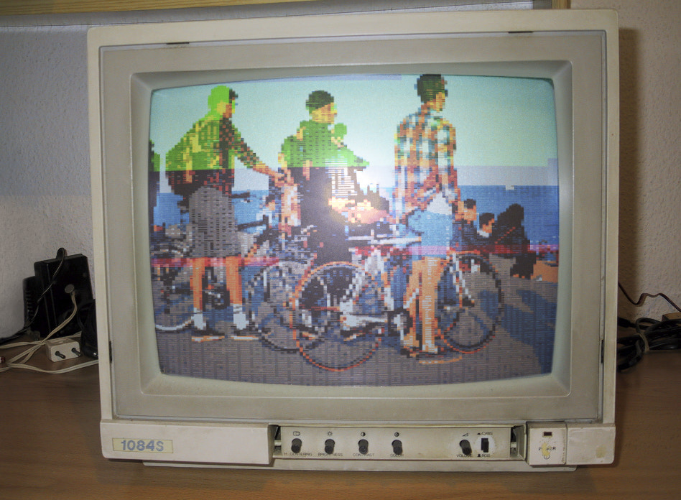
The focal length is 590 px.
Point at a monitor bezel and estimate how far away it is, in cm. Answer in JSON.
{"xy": [332, 52], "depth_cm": 39.2}
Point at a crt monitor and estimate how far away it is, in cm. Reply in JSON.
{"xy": [358, 241], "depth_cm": 39.9}
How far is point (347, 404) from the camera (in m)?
0.407
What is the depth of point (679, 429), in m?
0.470
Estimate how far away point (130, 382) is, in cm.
41.4
